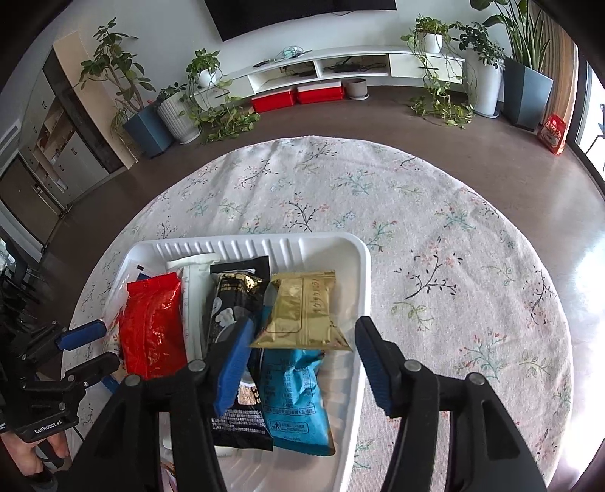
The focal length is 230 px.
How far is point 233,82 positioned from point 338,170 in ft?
5.489

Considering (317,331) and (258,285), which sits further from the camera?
(258,285)

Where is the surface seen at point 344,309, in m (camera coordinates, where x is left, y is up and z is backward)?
(-0.028, -0.031, -0.152)

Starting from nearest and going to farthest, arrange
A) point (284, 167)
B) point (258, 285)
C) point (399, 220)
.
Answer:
point (258, 285) → point (399, 220) → point (284, 167)

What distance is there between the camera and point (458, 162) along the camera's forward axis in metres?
0.857

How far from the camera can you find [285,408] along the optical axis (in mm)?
106

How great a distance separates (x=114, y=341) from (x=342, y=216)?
9.85 inches

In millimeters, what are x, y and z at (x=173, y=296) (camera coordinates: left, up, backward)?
(97, -25, -153)

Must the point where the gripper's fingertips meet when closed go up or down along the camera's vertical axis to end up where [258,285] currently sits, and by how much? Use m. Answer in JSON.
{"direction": "up", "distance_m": 0.021}

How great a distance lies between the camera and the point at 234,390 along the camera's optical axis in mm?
77

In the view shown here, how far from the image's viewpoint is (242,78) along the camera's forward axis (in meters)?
1.234

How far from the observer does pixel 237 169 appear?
302mm

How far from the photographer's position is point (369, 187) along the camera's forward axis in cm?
22.3

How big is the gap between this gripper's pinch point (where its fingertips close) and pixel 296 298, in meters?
0.018

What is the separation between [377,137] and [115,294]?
4.159 feet

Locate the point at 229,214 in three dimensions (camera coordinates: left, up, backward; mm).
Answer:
(85, 55, -253)

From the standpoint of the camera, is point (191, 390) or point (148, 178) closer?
point (191, 390)

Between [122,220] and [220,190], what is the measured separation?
5.569 feet

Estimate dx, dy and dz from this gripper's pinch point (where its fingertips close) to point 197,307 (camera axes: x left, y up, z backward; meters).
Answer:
(0.075, 0.005, -0.019)

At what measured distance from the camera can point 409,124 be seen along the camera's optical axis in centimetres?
108.7

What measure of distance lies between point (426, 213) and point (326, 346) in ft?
0.522

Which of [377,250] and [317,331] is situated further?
[377,250]

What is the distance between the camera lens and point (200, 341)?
5.31 inches

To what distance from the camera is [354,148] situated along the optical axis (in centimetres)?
26.6

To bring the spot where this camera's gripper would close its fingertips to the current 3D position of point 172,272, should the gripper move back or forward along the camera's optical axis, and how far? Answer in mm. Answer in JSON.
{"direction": "forward", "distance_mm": 44}

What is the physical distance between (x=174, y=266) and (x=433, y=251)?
21.7 centimetres

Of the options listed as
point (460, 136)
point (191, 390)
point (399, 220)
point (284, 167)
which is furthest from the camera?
point (460, 136)
